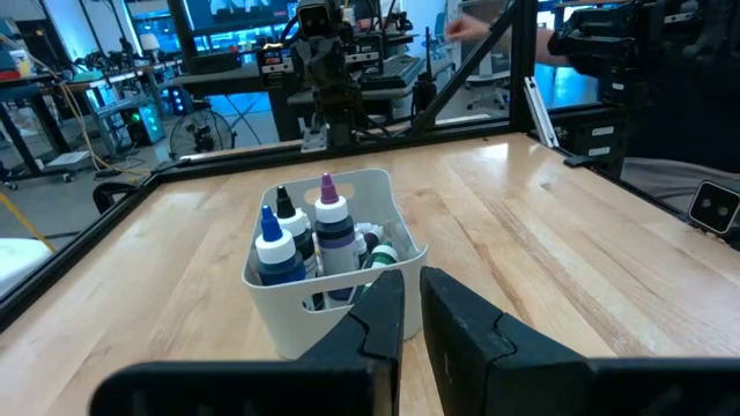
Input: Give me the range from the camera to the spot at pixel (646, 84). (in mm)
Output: 711
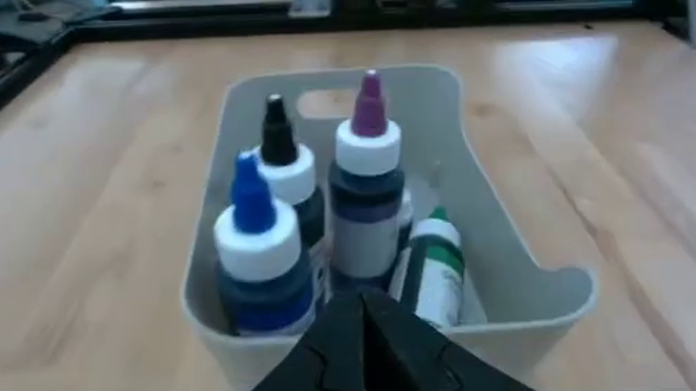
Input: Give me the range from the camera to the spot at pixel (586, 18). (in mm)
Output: 591
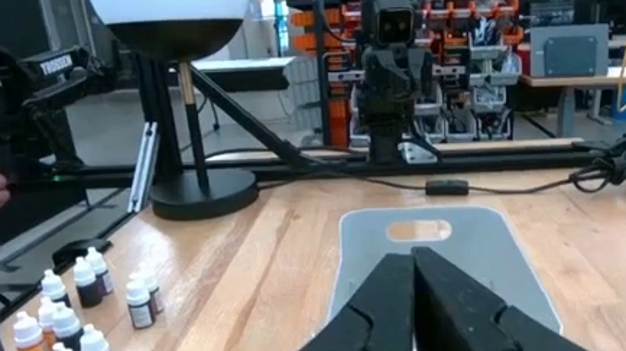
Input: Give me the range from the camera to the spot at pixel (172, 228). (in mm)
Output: 634
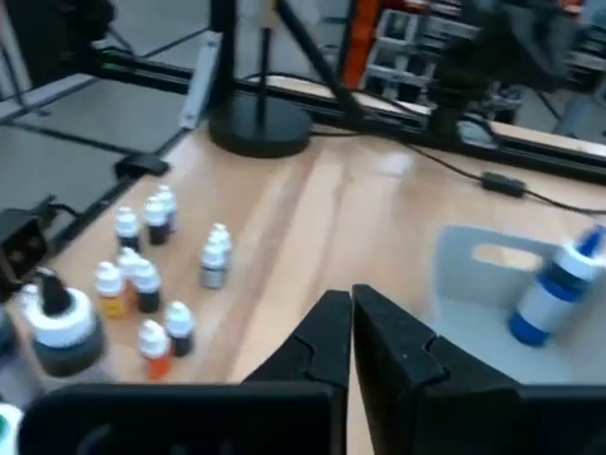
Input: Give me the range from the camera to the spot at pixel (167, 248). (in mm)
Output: 391
